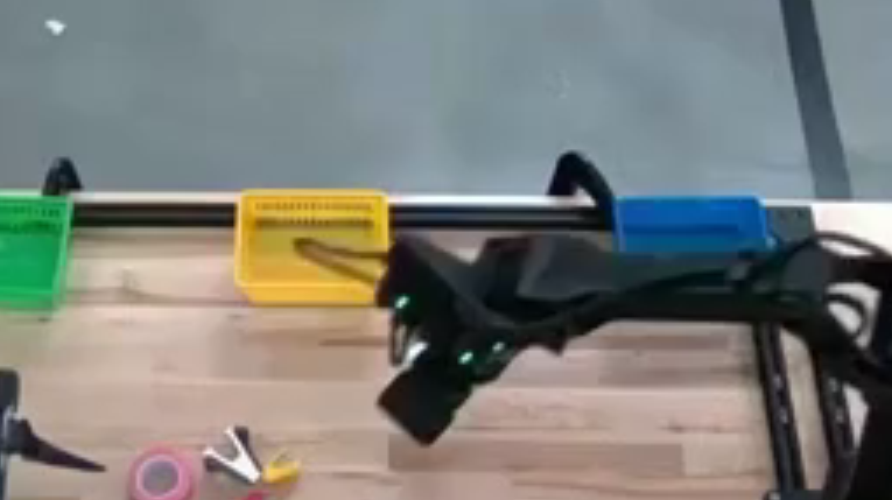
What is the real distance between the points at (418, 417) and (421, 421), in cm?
0.4
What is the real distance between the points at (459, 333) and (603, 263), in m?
0.17
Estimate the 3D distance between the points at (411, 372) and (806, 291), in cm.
35.1
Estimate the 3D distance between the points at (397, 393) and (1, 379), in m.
0.33
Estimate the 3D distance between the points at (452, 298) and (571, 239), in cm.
10.5
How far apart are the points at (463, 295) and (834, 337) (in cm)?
26.6
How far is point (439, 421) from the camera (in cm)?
95.6
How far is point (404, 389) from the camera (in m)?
0.95
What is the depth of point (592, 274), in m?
0.78
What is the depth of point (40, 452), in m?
0.90
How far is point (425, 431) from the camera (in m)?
0.95
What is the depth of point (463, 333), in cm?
91.8
